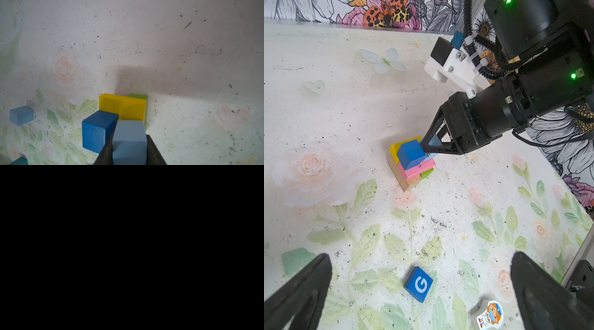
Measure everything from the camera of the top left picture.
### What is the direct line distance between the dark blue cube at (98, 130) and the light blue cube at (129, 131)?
3.1 centimetres

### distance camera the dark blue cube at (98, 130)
9.1 centimetres

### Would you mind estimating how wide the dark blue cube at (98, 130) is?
3.2 centimetres

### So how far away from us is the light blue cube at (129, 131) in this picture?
8.3 centimetres

